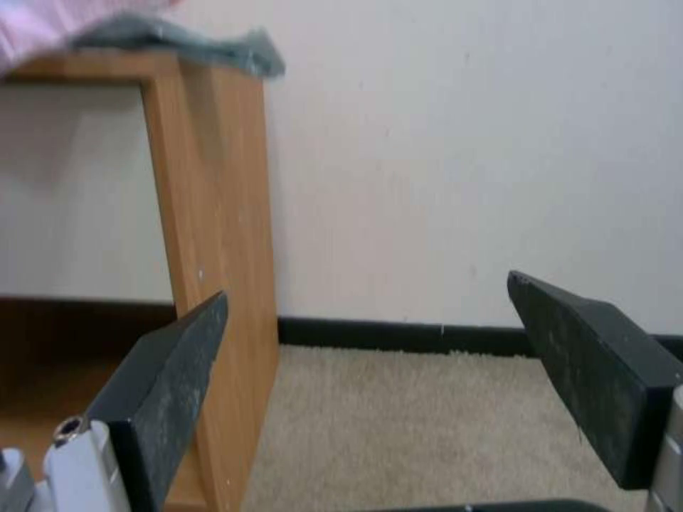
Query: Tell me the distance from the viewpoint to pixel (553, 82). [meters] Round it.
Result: 0.59
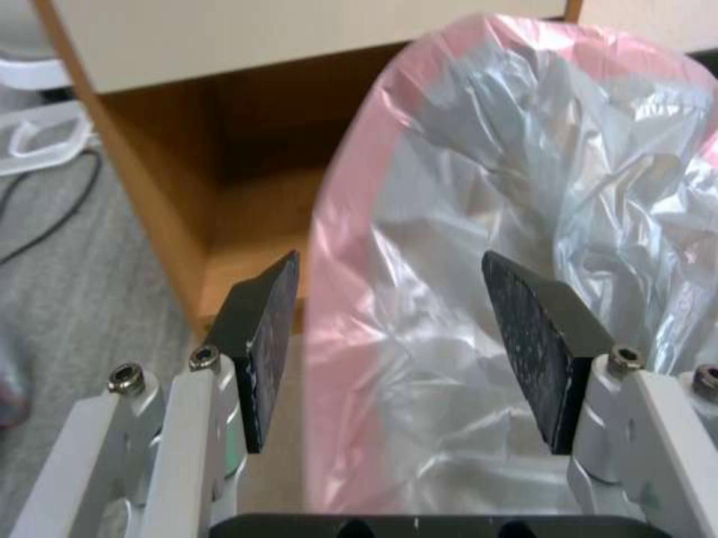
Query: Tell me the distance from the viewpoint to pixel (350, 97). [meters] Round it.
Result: 0.61
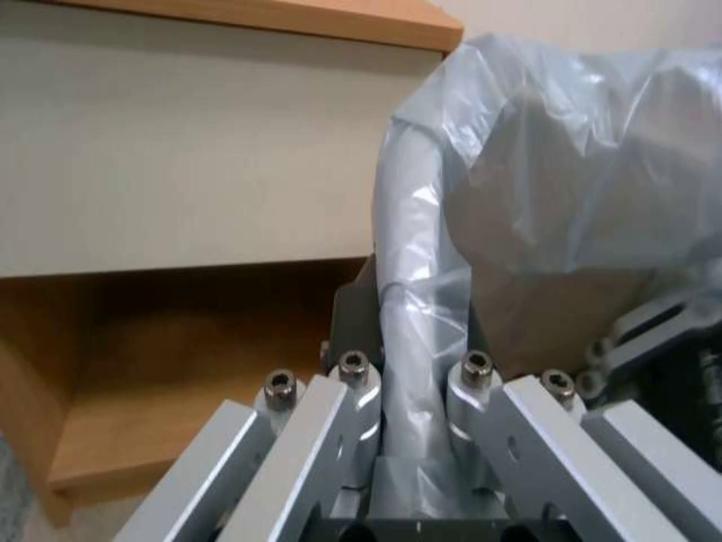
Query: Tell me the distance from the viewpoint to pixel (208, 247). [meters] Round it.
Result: 0.31
